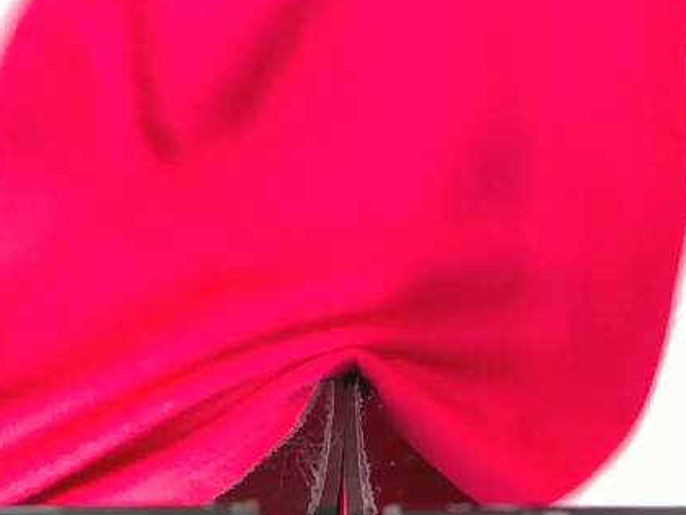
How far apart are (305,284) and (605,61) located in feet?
0.25

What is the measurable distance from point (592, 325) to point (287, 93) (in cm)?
8.2

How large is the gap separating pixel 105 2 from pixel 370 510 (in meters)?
0.11

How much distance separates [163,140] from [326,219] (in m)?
0.04

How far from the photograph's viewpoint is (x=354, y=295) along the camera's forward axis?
0.459 feet

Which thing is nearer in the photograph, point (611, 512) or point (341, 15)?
point (611, 512)

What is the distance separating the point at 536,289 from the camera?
0.14 m

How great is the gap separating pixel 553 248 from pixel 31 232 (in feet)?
0.37

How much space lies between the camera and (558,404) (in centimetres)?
14.3

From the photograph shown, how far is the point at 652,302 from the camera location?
135 mm

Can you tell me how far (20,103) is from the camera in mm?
139

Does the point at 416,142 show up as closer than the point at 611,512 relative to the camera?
No

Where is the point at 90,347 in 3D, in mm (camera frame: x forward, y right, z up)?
(145, -58, -21)

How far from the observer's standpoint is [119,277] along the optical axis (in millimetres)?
143

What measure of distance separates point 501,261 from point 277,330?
5.1 centimetres

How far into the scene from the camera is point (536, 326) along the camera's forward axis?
13.9cm

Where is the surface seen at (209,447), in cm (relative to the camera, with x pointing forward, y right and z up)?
(14.7, -3.1, -4.5)

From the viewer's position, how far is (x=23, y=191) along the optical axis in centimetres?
14.0

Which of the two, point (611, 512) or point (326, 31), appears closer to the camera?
point (611, 512)

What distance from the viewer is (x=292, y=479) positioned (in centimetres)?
8.6

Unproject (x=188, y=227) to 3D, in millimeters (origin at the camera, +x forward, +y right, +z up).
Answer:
(140, -34, 6)
